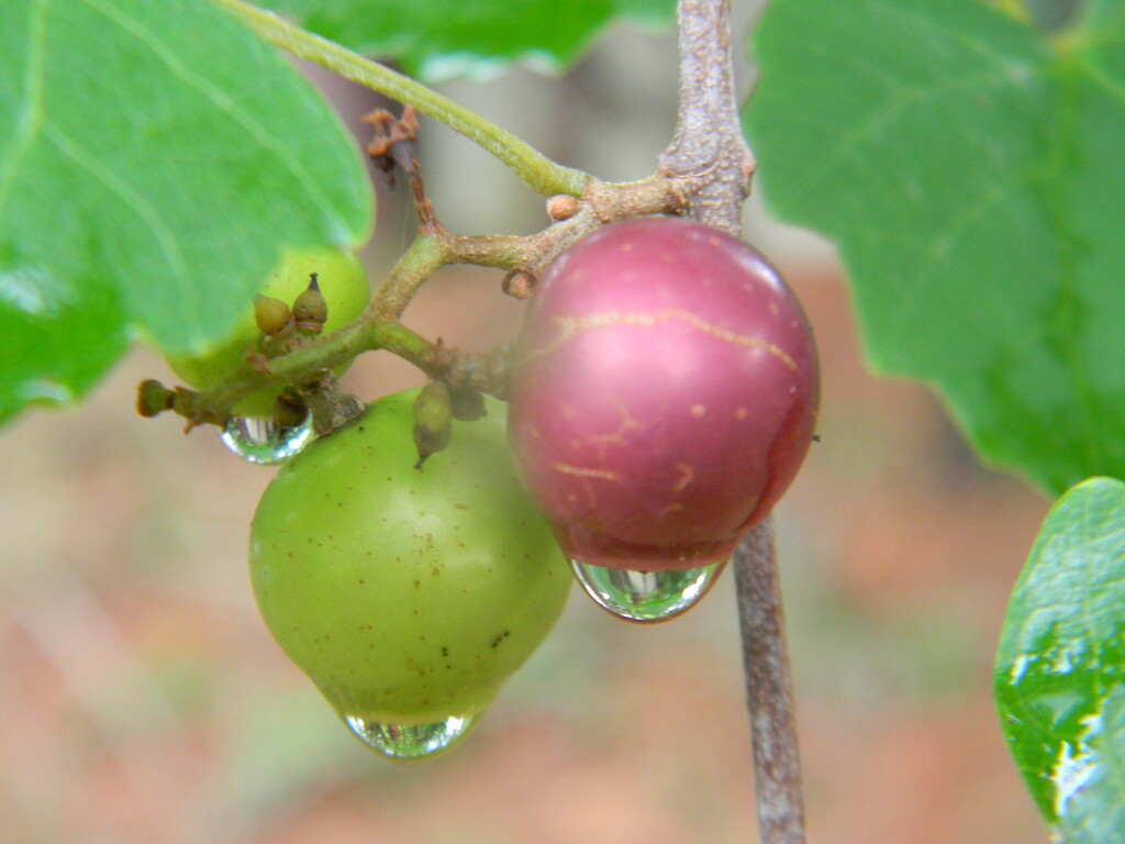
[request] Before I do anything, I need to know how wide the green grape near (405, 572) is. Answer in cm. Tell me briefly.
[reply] Best guess: 1.4 centimetres.
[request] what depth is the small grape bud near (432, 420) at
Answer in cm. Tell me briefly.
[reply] The small grape bud near (432, 420) sits about 7.9 centimetres away.
